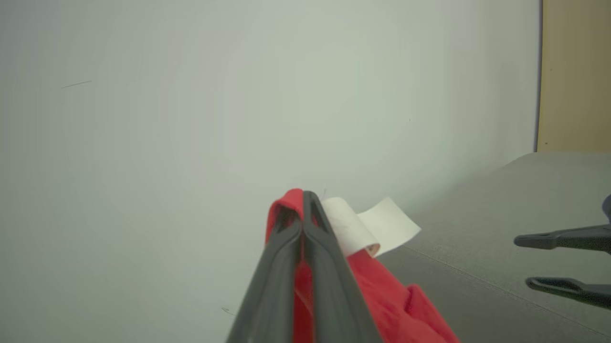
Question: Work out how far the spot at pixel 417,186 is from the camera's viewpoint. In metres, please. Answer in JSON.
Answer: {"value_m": 0.991}

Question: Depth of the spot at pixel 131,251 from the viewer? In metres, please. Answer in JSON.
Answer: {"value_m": 0.578}

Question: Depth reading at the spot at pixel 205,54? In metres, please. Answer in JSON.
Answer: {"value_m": 0.592}

